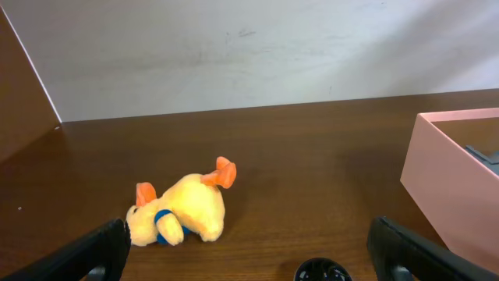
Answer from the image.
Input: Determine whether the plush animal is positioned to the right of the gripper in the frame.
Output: nope
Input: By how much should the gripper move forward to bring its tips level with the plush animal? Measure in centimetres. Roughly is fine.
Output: ~15 cm
